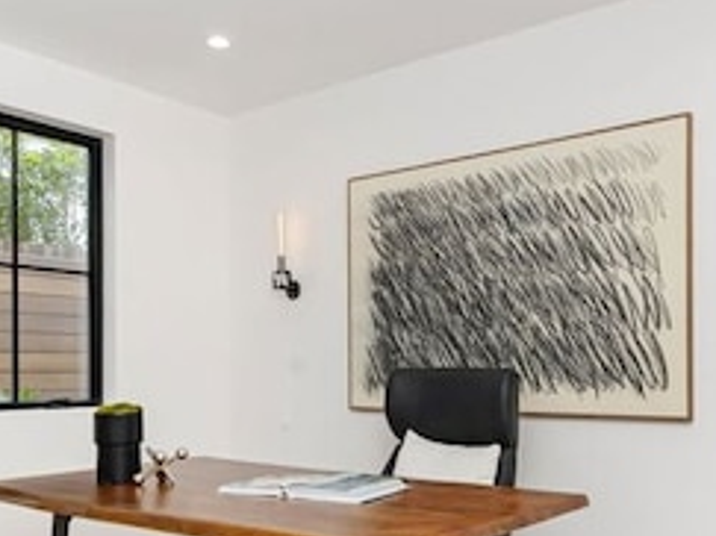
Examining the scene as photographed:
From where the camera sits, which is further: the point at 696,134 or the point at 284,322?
the point at 284,322

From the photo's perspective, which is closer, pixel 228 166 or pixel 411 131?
pixel 411 131

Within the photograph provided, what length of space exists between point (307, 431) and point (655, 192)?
2.11 m

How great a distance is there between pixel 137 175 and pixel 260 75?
0.83 meters

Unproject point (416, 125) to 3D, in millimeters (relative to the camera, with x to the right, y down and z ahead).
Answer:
(297, -643, 3883)

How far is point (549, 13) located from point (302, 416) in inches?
88.4

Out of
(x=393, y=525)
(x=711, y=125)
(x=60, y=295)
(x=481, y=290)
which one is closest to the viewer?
(x=393, y=525)

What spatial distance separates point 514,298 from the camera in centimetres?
335

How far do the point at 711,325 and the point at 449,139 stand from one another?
1.47 metres

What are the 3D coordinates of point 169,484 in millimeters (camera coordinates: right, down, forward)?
(-557, 662, 2428)

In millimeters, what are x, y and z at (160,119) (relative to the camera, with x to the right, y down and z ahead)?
(-1011, -749, 4552)

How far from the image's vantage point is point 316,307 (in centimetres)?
419

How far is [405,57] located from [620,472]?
2131mm

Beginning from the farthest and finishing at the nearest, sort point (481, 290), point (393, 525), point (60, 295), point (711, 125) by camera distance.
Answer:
point (60, 295) > point (481, 290) > point (711, 125) > point (393, 525)

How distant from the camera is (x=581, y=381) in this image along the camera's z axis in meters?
3.13

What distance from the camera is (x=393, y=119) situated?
13.1ft

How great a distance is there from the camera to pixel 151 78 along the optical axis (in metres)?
4.32

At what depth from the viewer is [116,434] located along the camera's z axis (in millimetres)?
2548

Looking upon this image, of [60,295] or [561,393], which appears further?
[60,295]

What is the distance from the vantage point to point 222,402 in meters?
4.59

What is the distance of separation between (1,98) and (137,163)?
0.69m

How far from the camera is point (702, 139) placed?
2945mm

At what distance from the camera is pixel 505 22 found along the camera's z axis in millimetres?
3484
